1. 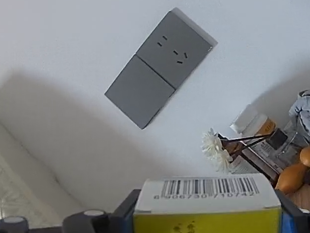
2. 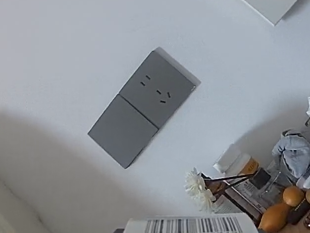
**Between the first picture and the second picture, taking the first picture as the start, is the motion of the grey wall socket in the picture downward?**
Yes

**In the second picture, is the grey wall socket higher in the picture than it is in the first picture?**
No

